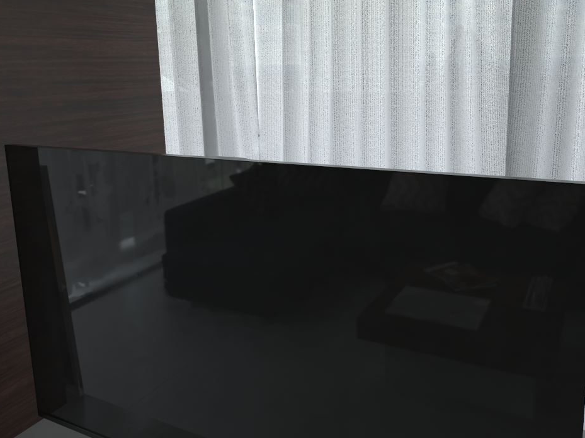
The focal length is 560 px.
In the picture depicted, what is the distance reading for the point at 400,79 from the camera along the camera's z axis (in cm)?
214

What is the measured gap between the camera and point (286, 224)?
3.19ft

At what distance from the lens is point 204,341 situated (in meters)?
1.14

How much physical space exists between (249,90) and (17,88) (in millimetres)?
1257

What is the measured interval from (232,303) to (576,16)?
4.89 ft

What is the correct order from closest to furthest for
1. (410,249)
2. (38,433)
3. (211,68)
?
(410,249) → (38,433) → (211,68)

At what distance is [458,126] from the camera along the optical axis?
208 cm

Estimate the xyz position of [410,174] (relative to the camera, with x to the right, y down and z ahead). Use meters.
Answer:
(0.18, -0.07, 0.84)

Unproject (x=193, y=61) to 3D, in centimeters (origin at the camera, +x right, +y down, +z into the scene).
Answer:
(-49, -77, 267)

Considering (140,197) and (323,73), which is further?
(323,73)

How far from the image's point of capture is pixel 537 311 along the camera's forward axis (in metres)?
0.80

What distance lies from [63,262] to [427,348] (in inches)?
33.2

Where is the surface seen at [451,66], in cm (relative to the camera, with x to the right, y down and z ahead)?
(59, -57, 201)

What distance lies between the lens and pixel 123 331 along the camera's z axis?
125 cm

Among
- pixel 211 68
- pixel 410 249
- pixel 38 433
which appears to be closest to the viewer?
pixel 410 249

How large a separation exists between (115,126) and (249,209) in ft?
2.91

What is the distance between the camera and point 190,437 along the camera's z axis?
123 centimetres

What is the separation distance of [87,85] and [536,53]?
1.49 m

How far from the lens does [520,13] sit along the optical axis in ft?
6.13

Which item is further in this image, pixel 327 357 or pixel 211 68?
pixel 211 68

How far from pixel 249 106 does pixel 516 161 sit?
47.2 inches

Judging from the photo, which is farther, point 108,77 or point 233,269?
point 108,77

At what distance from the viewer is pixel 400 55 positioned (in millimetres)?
2117
